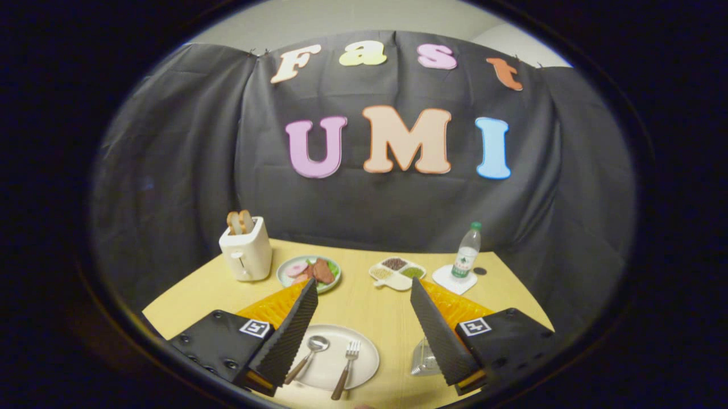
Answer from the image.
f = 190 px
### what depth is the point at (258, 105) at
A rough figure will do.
The point at (258, 105) appears at a camera distance of 68 cm.

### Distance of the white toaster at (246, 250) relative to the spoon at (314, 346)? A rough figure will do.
The spoon at (314, 346) and the white toaster at (246, 250) sit about 35 cm from each other.

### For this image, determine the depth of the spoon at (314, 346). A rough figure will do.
The estimated depth of the spoon at (314, 346) from the camera is 27 cm.

